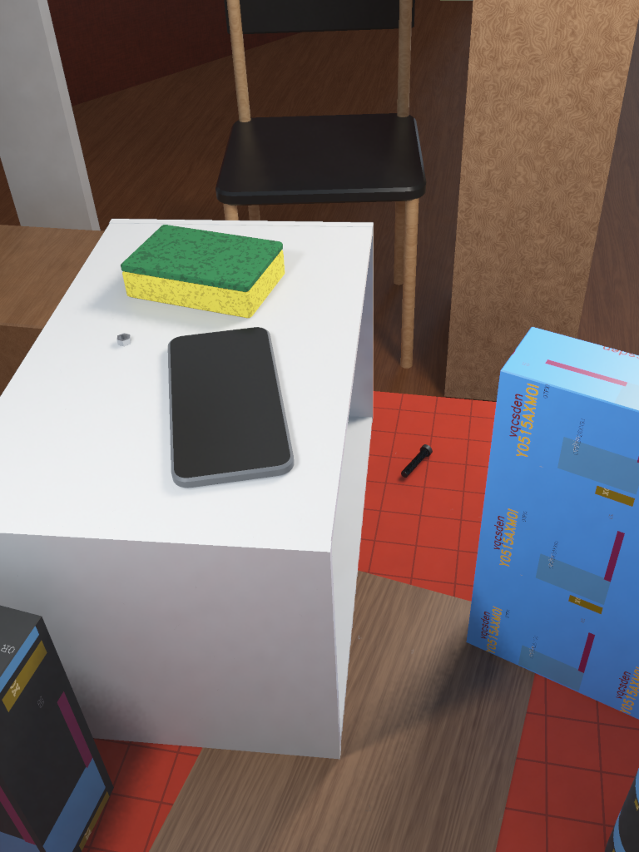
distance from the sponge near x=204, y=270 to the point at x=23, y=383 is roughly 16.1 centimeters
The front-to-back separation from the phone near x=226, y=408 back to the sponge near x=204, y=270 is 9.5 centimeters.
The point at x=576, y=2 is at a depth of 134.7 centimeters.
